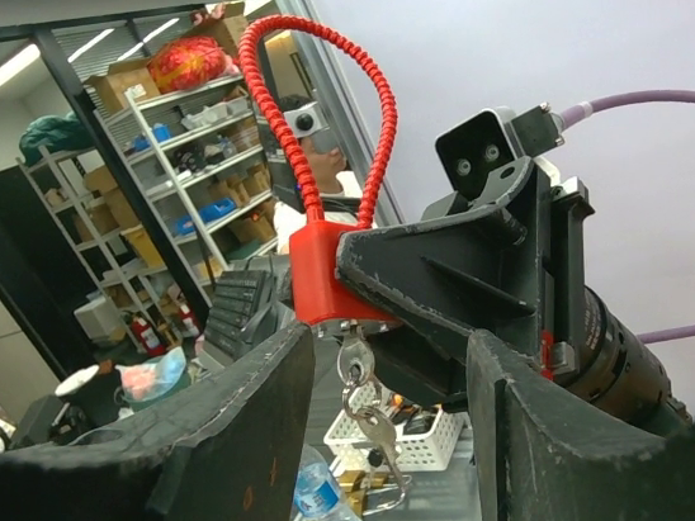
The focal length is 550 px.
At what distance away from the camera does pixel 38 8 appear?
4.173 metres

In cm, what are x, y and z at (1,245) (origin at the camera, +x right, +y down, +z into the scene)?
(-234.2, -10.1, 399.3)

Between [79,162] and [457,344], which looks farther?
[79,162]

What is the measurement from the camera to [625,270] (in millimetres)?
644

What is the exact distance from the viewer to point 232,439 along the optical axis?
0.085 metres

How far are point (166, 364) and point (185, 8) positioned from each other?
3.331 meters

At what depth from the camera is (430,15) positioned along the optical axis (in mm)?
629

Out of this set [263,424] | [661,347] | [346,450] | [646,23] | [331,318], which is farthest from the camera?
[346,450]

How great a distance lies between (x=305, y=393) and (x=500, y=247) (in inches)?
4.26

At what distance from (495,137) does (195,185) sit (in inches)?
176.86

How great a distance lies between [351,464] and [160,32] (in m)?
4.698

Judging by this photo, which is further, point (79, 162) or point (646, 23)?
point (79, 162)

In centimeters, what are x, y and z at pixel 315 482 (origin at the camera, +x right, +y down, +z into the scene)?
(-4.1, 29.7, 73.3)

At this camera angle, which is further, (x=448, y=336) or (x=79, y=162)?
(x=79, y=162)

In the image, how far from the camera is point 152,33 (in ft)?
15.419

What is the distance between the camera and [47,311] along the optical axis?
162.75 inches

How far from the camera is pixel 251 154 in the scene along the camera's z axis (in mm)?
4826

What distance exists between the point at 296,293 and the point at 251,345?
50.7 centimetres

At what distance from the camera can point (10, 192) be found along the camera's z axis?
4130mm

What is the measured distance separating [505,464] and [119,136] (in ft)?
15.330

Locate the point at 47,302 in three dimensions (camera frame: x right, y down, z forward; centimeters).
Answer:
(-212.7, 30.3, 414.3)

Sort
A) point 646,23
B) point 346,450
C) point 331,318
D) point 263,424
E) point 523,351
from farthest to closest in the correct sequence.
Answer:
point 346,450 → point 646,23 → point 523,351 → point 331,318 → point 263,424

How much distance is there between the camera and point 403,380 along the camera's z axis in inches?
7.87
